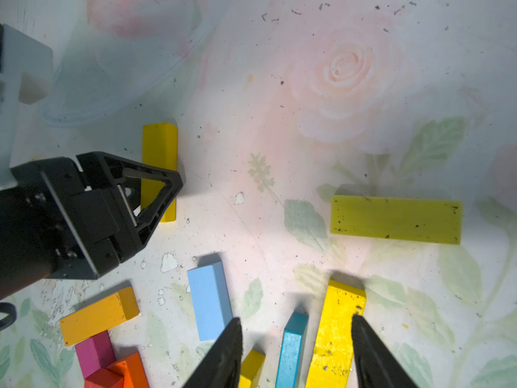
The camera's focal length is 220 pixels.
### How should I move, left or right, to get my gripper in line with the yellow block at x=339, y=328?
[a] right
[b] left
a

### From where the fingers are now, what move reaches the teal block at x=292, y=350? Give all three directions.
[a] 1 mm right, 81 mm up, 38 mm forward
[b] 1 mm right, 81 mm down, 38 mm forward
b

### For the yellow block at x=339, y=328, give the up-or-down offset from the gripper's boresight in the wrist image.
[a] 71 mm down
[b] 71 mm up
a

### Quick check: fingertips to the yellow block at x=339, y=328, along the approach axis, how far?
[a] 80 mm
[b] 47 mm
b

